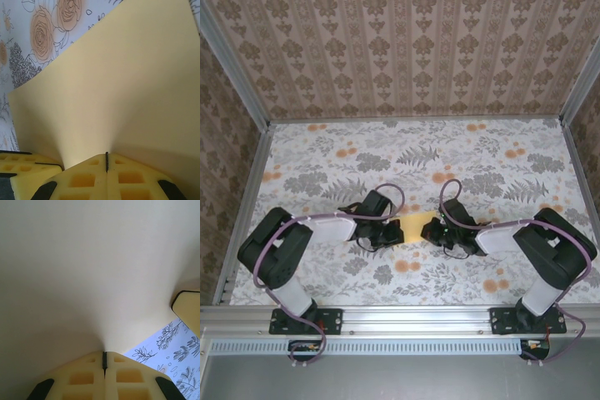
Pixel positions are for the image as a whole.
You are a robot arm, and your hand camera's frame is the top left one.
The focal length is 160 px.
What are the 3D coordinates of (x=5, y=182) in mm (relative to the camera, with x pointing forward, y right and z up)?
(109, -63, -55)

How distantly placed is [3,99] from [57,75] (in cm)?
15.7

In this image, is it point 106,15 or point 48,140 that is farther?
point 48,140

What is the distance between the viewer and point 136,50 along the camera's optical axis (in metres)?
0.073

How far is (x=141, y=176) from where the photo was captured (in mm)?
68

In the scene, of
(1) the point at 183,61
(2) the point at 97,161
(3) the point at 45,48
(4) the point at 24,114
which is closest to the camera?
(1) the point at 183,61

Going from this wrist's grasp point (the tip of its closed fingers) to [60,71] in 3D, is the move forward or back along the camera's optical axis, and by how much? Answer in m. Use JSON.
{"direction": "forward", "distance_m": 0.026}

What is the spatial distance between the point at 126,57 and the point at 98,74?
0.069ft

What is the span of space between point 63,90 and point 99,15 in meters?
0.058

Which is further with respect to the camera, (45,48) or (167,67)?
(45,48)

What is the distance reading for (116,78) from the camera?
8.4cm

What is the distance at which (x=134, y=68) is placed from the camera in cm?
7.5

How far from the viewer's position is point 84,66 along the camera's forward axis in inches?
3.96

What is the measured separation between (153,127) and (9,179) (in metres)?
0.101

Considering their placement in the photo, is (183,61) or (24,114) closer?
(183,61)

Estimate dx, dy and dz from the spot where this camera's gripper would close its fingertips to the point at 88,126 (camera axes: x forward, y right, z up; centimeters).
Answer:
(1.3, -1.1, 1.8)

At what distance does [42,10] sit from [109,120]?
0.098m

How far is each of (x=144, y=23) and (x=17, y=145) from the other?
8.91 inches

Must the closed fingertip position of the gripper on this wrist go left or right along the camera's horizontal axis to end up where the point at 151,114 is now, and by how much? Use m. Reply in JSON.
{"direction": "right", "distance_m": 0.019}

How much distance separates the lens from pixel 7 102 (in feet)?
0.740

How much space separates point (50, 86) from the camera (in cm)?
13.4

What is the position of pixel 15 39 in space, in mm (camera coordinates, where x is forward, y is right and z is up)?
(171, -89, 63)

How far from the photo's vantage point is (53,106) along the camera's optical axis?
135mm

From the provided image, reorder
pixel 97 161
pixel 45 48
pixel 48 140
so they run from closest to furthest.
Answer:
pixel 97 161 < pixel 45 48 < pixel 48 140

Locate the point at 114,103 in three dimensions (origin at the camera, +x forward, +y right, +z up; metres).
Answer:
(0.087, 0.008, -0.002)

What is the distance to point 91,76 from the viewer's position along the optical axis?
97 mm

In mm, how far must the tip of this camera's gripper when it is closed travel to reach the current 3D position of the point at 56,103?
63
